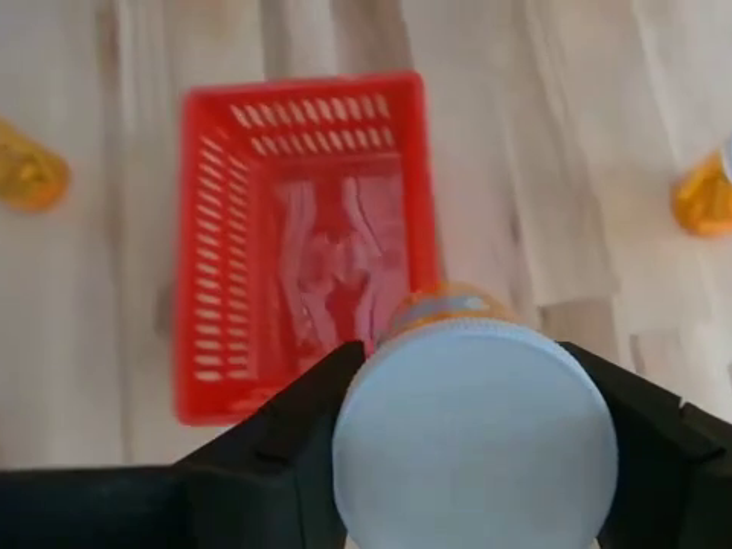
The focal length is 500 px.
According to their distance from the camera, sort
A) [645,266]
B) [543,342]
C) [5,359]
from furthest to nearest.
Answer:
[5,359]
[645,266]
[543,342]

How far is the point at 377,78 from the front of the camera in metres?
0.22

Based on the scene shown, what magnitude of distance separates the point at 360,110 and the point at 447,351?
0.629 ft

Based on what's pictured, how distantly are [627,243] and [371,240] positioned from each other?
13.8 centimetres

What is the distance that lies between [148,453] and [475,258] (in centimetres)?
20.0

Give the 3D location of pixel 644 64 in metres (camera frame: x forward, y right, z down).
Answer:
(0.269, 0.160, -0.121)

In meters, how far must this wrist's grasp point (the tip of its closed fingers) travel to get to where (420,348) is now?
0.04

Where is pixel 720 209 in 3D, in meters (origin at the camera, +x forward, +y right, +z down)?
(0.218, 0.169, -0.031)

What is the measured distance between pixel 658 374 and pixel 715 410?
3.3 centimetres

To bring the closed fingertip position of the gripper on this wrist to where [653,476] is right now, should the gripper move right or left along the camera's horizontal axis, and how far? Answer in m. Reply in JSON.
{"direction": "right", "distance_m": 0.016}

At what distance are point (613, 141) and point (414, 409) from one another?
251 millimetres

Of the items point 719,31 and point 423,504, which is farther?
point 719,31

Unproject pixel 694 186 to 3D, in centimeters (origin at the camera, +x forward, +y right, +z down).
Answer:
(23.1, 16.5, -4.4)

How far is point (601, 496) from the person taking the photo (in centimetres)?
7.0

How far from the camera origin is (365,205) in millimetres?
274

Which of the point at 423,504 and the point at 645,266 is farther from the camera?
the point at 645,266

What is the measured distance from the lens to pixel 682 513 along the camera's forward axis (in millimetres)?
57

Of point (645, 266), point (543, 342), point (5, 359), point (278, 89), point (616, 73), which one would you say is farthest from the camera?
point (5, 359)

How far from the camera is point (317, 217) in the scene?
27.6cm

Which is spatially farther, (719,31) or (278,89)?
(719,31)

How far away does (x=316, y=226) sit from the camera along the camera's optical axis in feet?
0.91

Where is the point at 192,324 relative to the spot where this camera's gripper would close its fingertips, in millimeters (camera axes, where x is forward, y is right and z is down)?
(116, -97, 3)

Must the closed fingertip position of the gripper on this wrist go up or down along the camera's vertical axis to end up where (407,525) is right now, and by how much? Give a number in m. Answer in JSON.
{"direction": "down", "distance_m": 0.019}

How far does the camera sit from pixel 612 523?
0.07 m

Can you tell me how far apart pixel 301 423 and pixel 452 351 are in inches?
0.92

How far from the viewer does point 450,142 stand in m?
0.28

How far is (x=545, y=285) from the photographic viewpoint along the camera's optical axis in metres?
0.26
